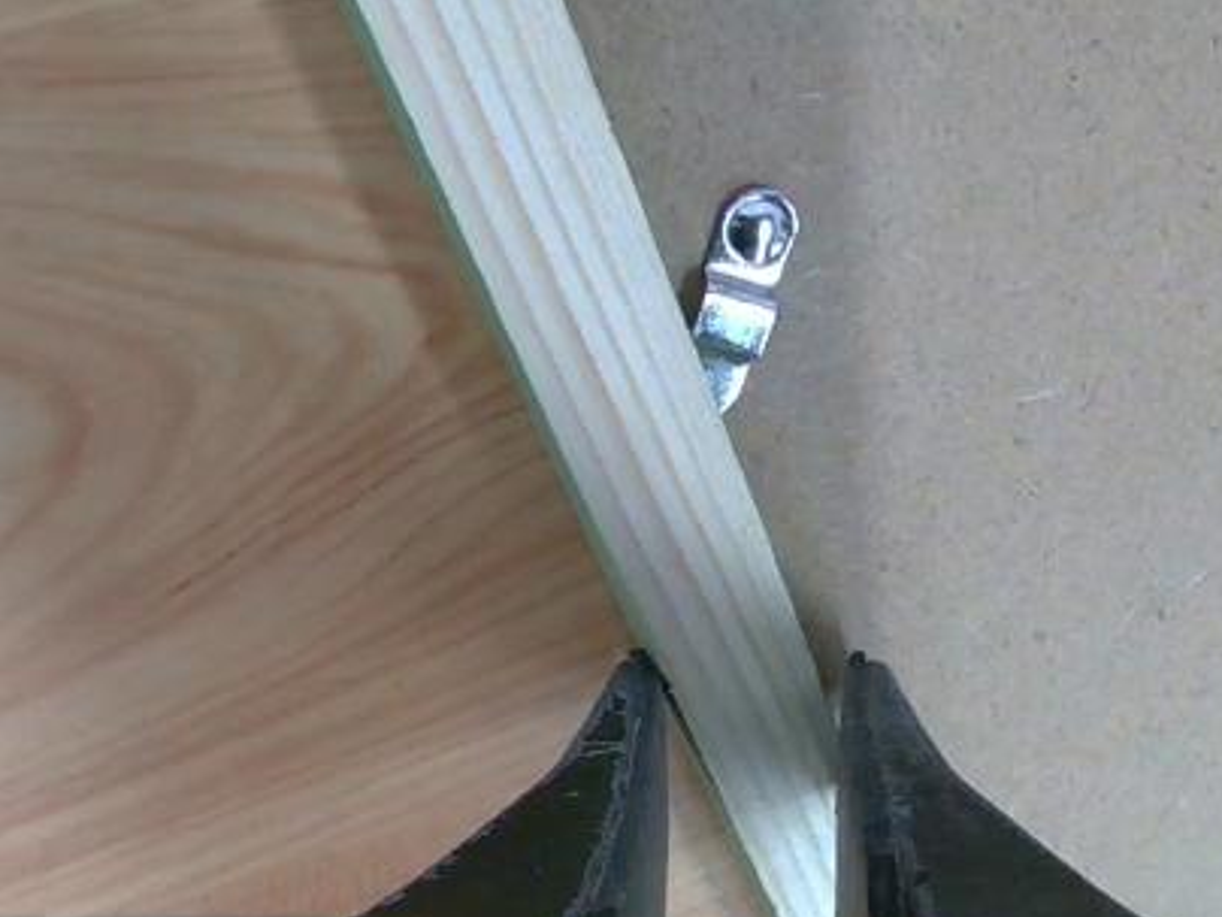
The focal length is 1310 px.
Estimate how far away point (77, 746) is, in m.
0.133
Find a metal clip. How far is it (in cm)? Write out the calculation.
Position in the image: (760, 222)
Opposite edges: (714, 395), (764, 186)
Size in the image = √((764 - 714)² + (395 - 186)²) = 215 px
Physical size ≈ 2.2 cm
Distance = focal length · physical size / size in the image = 1310 · 2.2 / 215 = 13.4 cm
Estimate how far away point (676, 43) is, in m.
0.121
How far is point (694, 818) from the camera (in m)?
0.168
